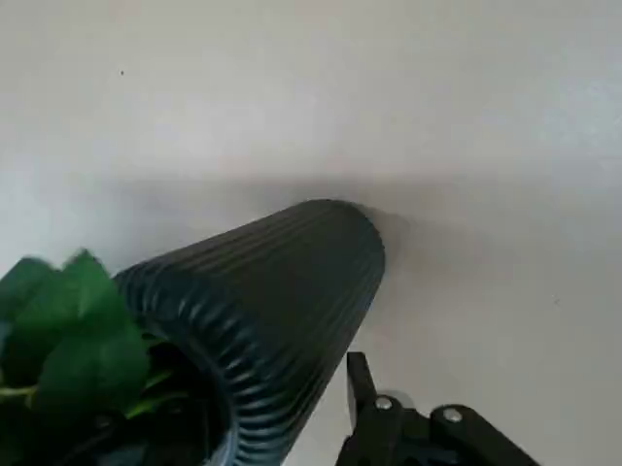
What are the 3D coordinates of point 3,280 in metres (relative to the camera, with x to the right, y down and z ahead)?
(-0.092, 0.014, 0.111)

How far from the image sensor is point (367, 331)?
305mm

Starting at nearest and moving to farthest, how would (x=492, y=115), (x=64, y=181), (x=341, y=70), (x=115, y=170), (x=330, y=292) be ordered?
1. (x=330, y=292)
2. (x=492, y=115)
3. (x=341, y=70)
4. (x=115, y=170)
5. (x=64, y=181)

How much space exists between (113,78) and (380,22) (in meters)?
0.26

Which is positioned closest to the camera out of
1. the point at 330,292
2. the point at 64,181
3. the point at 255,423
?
the point at 255,423

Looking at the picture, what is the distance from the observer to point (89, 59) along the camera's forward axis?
36.9 centimetres

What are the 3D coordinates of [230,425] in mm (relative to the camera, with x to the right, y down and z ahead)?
(-25, 58, 113)

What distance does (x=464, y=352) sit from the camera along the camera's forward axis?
0.915ft

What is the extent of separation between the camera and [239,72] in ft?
1.01

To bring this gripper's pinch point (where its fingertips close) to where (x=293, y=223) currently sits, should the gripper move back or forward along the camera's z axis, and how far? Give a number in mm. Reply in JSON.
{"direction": "forward", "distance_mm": 43}

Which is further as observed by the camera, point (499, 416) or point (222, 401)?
point (499, 416)

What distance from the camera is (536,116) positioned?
0.771ft

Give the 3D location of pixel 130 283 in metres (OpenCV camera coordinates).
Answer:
(-0.059, 0.016, 0.121)

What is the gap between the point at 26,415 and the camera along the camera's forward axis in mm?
96

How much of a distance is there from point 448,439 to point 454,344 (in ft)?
0.66

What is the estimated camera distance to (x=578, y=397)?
25.4 centimetres

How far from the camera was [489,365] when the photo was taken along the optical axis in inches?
10.76

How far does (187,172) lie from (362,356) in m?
0.27

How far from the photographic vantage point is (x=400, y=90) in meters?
0.26

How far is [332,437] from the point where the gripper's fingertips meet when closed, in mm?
222

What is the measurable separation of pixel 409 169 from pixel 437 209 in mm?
35

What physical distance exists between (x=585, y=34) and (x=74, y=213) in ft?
1.57

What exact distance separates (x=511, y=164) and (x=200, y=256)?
21.1cm

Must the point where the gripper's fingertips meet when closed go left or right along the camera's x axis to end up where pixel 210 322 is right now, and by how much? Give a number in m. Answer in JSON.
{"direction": "left", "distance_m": 0.021}

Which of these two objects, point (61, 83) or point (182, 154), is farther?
point (61, 83)

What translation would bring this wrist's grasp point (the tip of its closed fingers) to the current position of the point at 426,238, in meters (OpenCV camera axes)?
(0.092, -0.052, 0.119)
